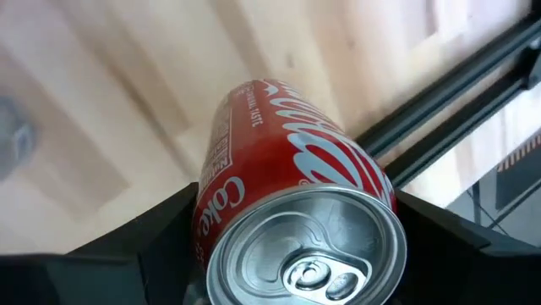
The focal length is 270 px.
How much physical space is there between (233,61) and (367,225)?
159 mm

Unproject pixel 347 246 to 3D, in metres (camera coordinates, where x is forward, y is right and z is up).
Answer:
(0.076, 0.022, -0.026)

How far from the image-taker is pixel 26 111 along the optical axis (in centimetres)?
15.9

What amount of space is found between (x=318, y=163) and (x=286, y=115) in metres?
0.028

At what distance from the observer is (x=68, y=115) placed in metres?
0.168

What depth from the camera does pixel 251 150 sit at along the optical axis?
0.079 metres

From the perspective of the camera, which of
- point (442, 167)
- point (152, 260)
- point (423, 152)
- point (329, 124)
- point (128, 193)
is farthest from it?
point (442, 167)

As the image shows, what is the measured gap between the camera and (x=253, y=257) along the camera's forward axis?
0.242ft

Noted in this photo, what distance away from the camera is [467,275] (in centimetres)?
6.2

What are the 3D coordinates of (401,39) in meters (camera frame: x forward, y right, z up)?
(0.251, 0.122, 0.102)

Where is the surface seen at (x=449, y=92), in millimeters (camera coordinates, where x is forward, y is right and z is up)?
(272, 181, 58)

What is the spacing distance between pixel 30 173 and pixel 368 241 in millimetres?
200

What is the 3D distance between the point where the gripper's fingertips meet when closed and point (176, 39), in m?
0.135

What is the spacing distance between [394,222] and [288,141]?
3.6 centimetres

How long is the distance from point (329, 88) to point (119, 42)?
0.527 feet

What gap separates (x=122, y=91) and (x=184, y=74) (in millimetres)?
41

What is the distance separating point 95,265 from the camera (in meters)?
0.046

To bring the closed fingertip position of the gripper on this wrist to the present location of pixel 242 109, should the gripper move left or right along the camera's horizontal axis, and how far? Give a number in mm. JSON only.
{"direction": "left", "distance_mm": 21}

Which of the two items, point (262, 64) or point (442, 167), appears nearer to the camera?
point (262, 64)

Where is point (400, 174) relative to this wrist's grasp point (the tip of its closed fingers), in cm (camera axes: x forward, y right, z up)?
(17.4, 12.6, -0.6)

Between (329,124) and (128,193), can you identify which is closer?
(329,124)

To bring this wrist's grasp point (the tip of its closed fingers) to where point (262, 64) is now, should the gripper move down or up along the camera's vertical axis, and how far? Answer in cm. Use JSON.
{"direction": "up", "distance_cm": 8.3}

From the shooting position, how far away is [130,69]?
0.174 meters

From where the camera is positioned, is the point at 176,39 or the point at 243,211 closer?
the point at 243,211

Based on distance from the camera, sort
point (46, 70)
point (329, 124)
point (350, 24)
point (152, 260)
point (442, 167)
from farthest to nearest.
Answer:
point (442, 167), point (350, 24), point (46, 70), point (329, 124), point (152, 260)

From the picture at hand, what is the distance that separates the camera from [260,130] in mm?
87

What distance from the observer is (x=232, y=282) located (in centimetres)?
7.4
